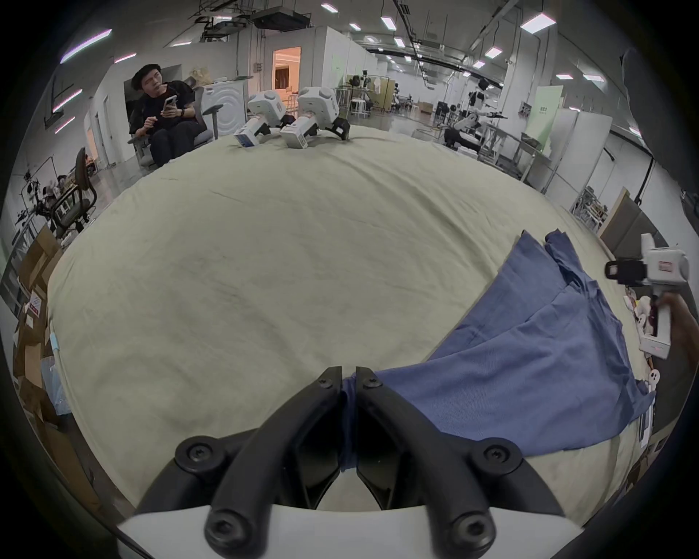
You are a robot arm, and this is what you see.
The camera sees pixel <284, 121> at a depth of 20.8 inches.
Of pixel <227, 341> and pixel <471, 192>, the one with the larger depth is pixel <471, 192>.
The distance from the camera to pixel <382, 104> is 195.8 inches.
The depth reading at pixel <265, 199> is 10.9 inches.
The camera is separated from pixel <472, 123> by 99.9 inches.
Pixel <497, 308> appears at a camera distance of 7.3 inches.
